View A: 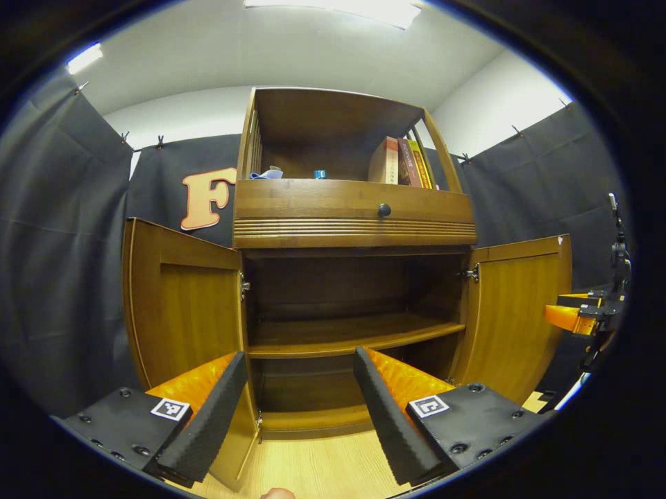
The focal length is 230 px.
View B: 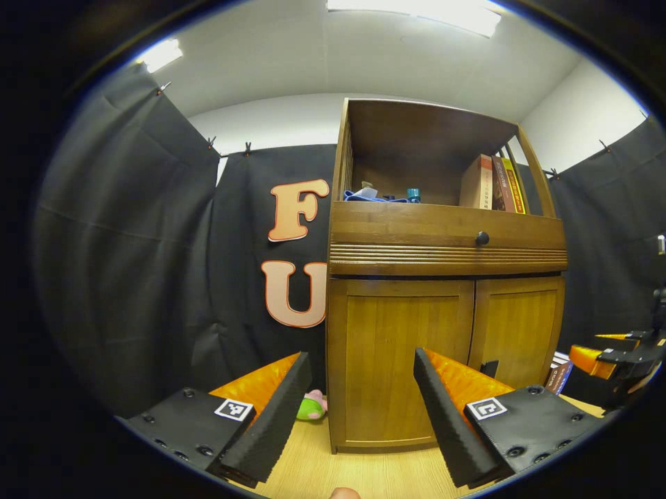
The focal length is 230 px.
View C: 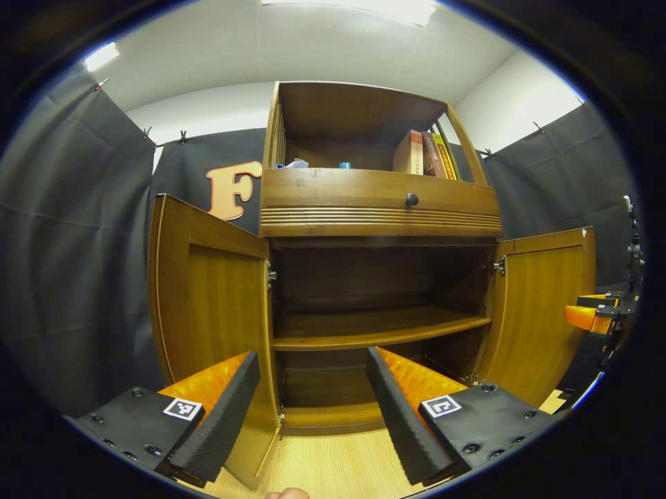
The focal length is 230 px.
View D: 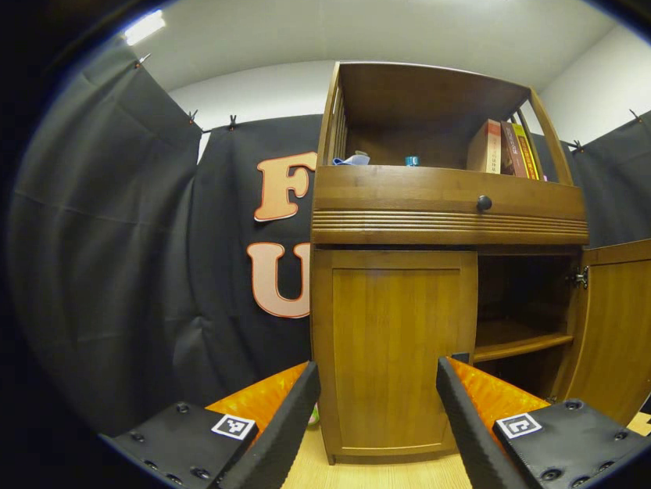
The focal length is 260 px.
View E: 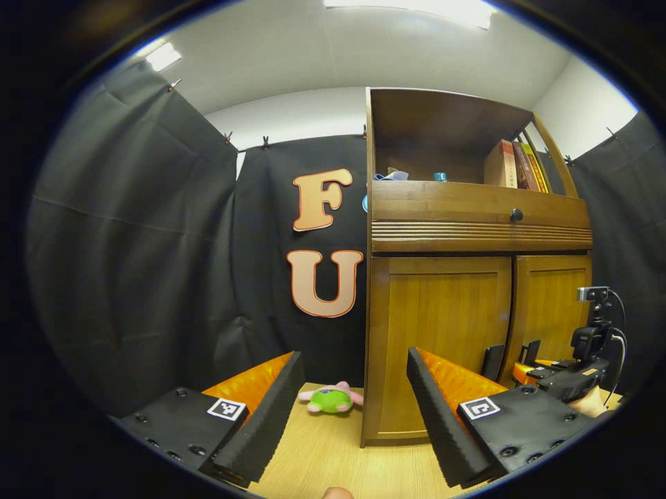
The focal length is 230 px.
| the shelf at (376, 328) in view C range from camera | 20.7 in |
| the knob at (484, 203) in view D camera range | 13.6 in |
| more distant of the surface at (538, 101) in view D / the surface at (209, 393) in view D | The surface at (209, 393) in view D |
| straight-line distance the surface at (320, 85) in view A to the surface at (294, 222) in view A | 93.0 in |
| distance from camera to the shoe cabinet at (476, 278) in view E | 13.5 in |
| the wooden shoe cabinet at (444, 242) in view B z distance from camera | 14.3 in |
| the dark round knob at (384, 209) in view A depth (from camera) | 16.7 in |
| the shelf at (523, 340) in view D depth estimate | 15.2 in |
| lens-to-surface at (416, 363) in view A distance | 27.5 in |
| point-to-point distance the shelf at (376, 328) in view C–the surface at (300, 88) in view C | 34.2 in |
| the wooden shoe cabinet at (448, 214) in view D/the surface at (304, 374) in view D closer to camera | The surface at (304, 374) in view D |
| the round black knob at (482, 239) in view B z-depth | 13.4 in |
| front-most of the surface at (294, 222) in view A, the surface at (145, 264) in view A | The surface at (145, 264) in view A |
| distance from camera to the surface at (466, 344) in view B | 13.2 in |
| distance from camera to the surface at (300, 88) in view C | 21.8 in |
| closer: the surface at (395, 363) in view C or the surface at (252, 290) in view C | The surface at (395, 363) in view C |
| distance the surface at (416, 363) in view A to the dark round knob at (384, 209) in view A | 26.5 in |
